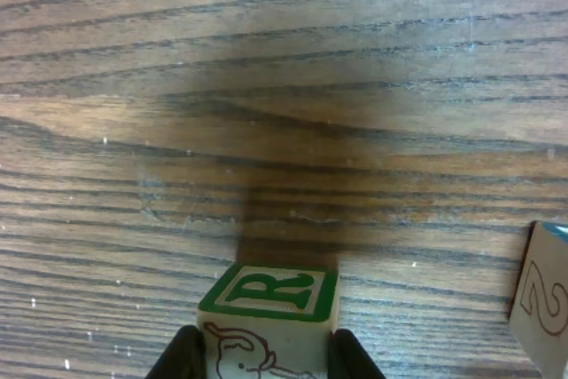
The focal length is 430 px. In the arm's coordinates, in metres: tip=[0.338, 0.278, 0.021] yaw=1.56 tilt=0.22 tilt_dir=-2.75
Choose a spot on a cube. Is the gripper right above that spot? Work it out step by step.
Cube: at (268, 307)
Spot straight below the gripper: (280, 352)
Error right in the image ≈ -0.002 m
Error up in the image ≈ 0.011 m
Image right, in the arm's axes = (cos(yaw), sin(yaw)) = (cos(1.56), sin(1.56)) = (0.011, 1.000)
Image up, in the arm's axes = (-sin(yaw), cos(yaw)) = (-1.000, 0.011)
Move = error right * image right + error up * image up = -0.002 * (0.011, 1.000) + 0.011 * (-1.000, 0.011) = (-0.011, -0.002) m
Target = tip + move = (0.338, 0.278) + (-0.011, -0.002) = (0.327, 0.276) m
Distance to move = sqrt((-0.011)^2 + (-0.002)^2) = 0.011 m
Lined up (within 0.02 m)? 0.011 < 0.02, so yes
